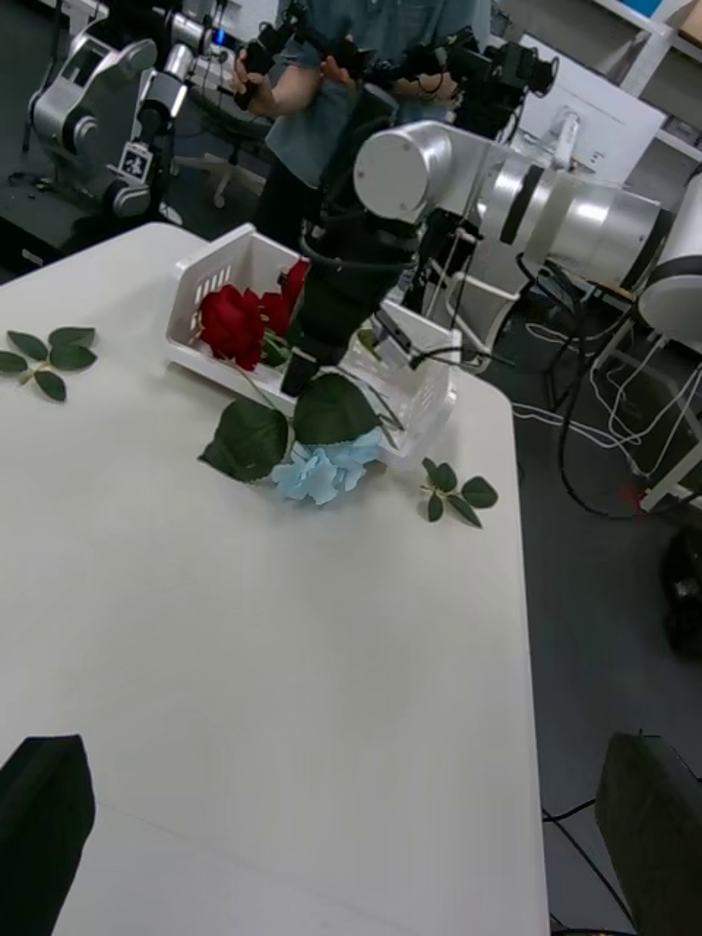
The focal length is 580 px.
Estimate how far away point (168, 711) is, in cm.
40.8
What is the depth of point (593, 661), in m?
1.771
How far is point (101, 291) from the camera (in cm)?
77.9
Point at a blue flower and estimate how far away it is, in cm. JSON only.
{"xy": [321, 476], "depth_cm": 60.3}
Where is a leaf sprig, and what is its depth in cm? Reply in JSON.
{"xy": [442, 486], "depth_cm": 75.1}
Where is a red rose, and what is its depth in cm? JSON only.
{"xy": [230, 323], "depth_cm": 69.1}
